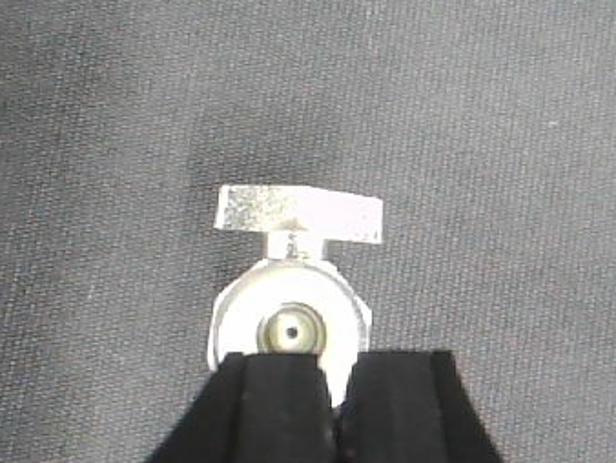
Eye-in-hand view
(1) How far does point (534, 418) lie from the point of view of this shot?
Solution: Around 291 millimeters
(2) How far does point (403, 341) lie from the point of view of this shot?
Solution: Around 289 millimeters
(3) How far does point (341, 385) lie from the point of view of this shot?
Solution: Around 218 millimeters
